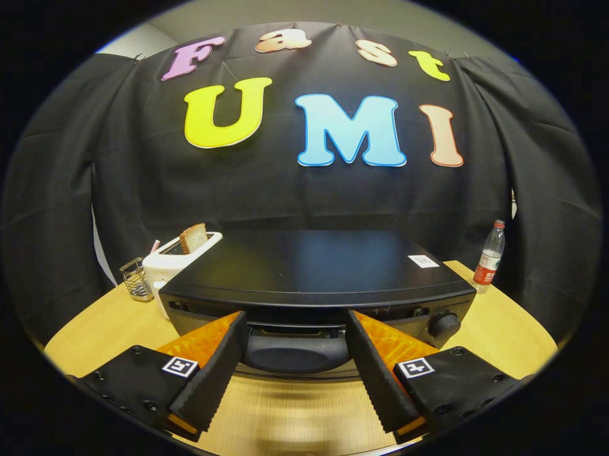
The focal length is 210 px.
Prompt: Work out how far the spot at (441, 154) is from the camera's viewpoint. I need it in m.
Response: 0.597

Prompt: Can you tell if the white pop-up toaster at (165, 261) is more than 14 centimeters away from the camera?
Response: Yes.

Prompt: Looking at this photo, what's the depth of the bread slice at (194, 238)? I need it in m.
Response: 0.390

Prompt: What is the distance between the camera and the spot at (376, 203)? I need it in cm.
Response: 62.3

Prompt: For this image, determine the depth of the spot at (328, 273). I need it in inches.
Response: 8.1

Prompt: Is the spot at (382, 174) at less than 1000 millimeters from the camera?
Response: Yes.

